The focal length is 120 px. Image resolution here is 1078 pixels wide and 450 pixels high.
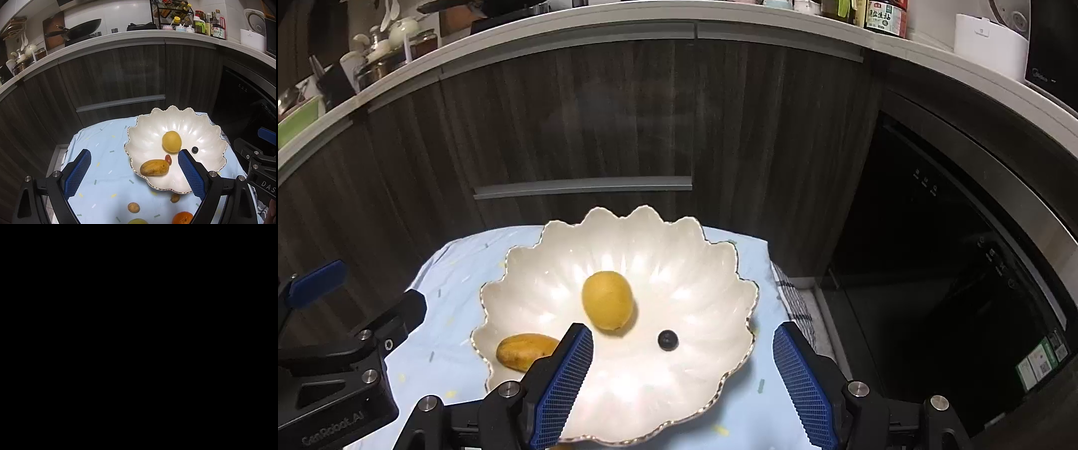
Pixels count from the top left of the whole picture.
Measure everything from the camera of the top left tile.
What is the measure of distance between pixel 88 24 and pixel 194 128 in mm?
844

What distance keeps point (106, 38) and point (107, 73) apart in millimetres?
193

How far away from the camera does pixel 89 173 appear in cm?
27.5

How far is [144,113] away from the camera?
0.769 metres

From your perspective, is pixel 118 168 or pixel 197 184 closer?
pixel 197 184

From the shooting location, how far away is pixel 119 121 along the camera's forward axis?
1.492ft

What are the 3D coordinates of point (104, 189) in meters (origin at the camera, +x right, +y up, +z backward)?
(-0.086, -0.200, -0.238)

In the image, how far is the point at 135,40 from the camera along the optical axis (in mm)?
495

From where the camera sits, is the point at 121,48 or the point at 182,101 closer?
the point at 121,48

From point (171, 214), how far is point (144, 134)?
0.249m

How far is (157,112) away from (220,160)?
25.2cm

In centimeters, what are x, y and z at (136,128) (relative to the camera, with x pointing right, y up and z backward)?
(-0.6, -4.8, -34.1)

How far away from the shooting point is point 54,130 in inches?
29.76

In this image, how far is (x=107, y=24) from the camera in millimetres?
815

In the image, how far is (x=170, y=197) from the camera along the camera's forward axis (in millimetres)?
214

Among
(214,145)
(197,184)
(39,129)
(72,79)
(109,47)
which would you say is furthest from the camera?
(39,129)

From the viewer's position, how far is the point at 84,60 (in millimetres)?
515
